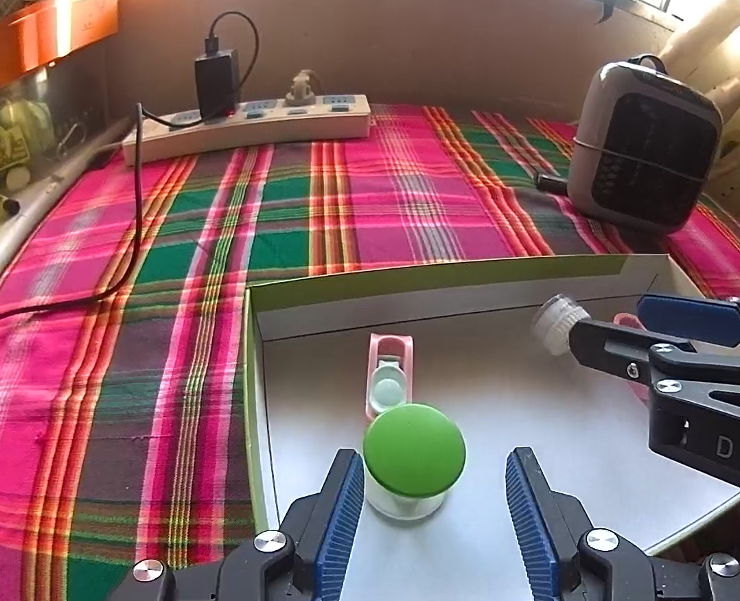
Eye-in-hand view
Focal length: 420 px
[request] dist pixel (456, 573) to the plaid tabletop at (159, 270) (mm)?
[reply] 231 mm
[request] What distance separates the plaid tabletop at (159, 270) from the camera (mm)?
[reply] 242 mm
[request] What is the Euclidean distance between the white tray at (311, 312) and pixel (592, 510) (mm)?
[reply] 149 mm
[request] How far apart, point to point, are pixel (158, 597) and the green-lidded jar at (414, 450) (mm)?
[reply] 88 mm
